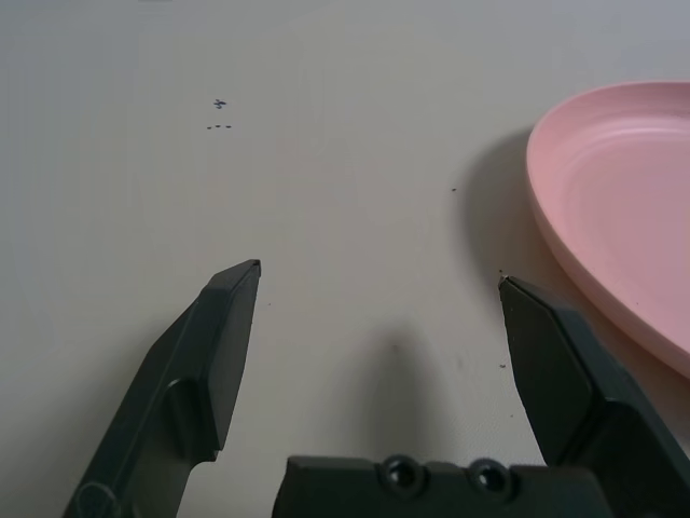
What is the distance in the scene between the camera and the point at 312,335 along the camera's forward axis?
16.6 centimetres

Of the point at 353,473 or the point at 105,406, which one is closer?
the point at 353,473

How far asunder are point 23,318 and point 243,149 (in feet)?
0.408

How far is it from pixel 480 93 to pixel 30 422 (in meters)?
0.258

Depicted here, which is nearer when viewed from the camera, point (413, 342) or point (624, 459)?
point (624, 459)

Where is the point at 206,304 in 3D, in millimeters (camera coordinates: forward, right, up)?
(96, -31, -10)

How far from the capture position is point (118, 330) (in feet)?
0.550

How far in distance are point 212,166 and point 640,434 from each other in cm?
20.3

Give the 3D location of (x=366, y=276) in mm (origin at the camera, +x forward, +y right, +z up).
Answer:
(179, 9, -7)

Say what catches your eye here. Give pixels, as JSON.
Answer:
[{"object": "pink plate", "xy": [619, 206]}]

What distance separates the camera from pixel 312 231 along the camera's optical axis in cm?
19.4

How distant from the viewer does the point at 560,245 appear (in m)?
0.160

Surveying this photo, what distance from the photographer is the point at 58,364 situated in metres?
0.160

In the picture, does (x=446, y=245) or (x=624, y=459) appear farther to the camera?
(x=446, y=245)

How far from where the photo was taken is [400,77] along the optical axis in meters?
0.255

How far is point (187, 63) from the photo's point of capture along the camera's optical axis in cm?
27.3

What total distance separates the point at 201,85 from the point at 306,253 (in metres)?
0.143

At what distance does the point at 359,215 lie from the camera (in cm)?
19.8
